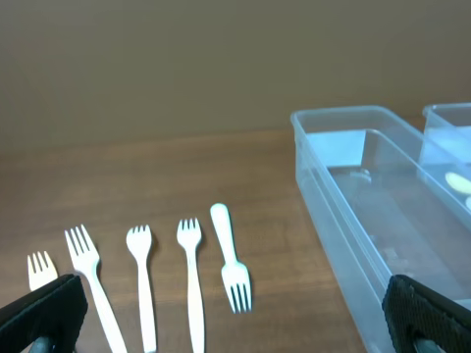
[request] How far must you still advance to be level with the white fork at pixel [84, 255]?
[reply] 21.0 centimeters.
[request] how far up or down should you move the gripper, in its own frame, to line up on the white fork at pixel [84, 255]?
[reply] 16.3 centimeters down.
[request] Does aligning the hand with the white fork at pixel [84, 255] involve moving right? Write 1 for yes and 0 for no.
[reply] 0
